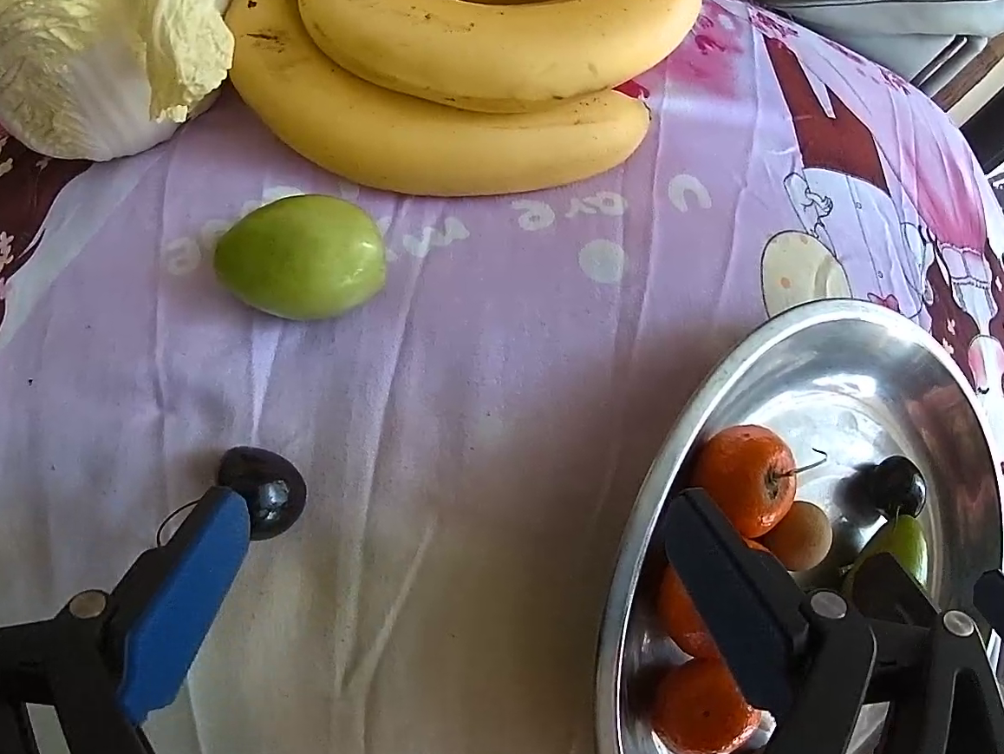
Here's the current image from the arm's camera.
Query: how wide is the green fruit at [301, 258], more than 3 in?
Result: No
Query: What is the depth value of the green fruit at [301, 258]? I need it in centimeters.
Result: 14.7
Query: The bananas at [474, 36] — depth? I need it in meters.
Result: 0.143
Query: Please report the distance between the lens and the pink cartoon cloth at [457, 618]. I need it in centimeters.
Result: 14.5
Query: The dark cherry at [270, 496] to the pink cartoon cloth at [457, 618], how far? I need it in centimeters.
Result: 6.6
